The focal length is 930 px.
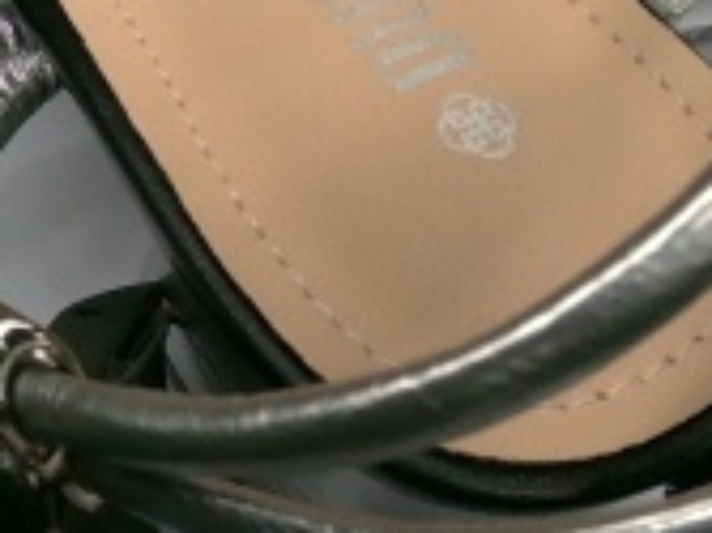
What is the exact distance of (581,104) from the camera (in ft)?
0.266

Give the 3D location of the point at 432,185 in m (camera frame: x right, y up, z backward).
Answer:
(0.006, 0.007, -0.076)

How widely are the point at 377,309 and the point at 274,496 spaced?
1.7 cm

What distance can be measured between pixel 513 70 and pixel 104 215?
70 mm

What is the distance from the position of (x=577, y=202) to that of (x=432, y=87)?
0.017 meters

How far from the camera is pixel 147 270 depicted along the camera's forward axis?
12.8cm

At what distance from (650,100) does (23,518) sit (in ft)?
0.202

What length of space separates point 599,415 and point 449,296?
1.4cm

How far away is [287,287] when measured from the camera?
0.230ft

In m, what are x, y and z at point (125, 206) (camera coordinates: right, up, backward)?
(-0.033, 0.008, -0.132)

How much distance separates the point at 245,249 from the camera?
72 millimetres

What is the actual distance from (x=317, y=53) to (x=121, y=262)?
5.6 cm

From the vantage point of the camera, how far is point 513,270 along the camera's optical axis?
71 mm

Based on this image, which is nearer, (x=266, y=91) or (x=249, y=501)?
(x=249, y=501)

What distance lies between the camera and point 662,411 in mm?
67

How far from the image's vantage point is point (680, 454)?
6.7cm

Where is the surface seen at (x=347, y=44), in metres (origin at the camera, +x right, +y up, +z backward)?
(-0.001, 0.020, -0.084)

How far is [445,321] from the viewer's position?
0.069 m

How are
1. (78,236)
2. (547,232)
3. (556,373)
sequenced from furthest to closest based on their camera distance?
(78,236), (547,232), (556,373)

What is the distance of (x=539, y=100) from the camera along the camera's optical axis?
81 millimetres

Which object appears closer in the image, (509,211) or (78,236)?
(509,211)

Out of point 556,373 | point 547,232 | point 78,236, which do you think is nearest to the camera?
point 556,373

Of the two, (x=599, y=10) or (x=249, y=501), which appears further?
(x=599, y=10)
